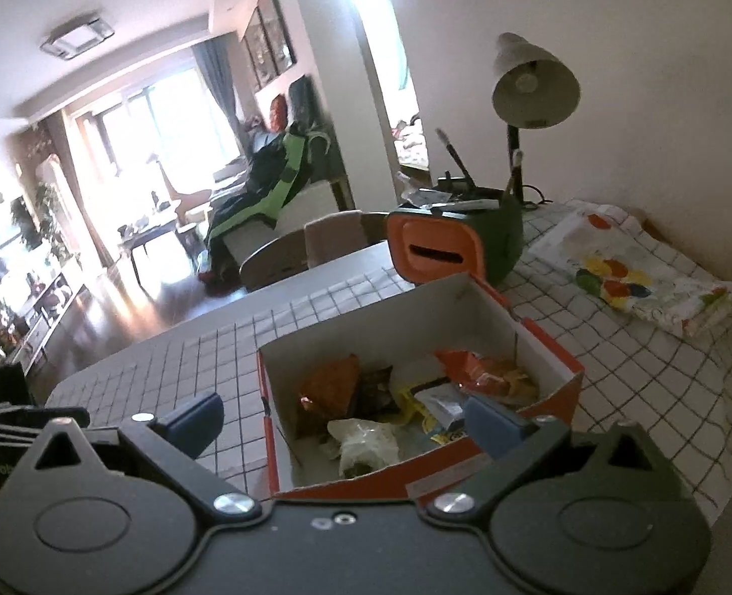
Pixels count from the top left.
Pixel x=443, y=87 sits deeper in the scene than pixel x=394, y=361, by 55.1 centimeters.
